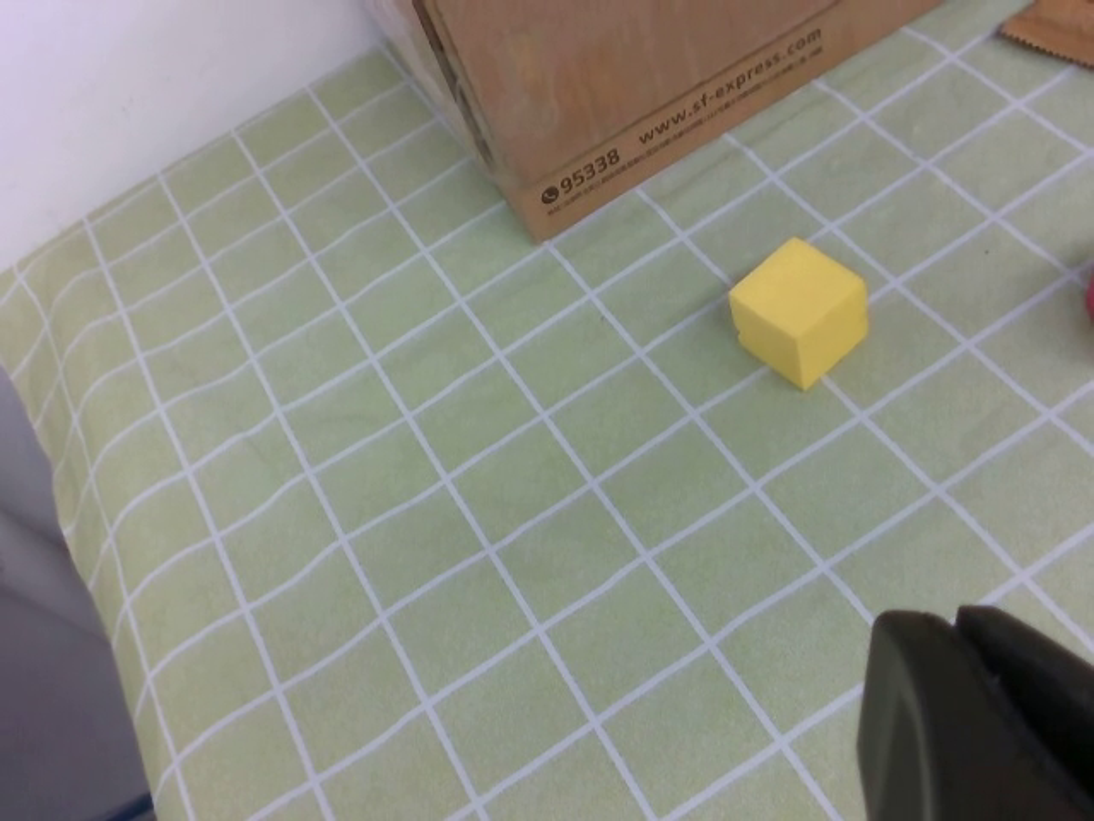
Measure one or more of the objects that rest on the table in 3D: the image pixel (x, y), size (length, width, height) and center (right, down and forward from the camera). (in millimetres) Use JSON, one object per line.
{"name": "yellow cube", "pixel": [800, 312], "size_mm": [39, 37, 37], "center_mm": [98, -34, 400]}

